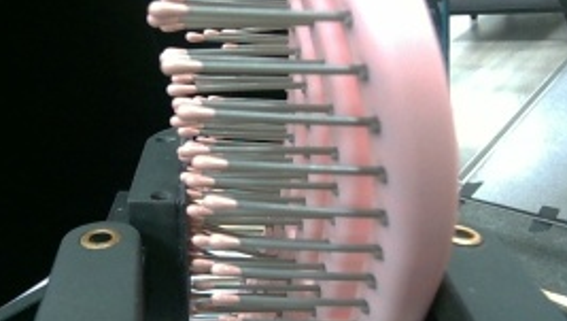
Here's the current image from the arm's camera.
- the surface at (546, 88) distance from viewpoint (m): 2.46
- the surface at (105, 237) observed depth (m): 0.07
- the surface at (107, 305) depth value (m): 0.06
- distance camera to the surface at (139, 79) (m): 1.28
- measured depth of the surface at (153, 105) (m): 1.34
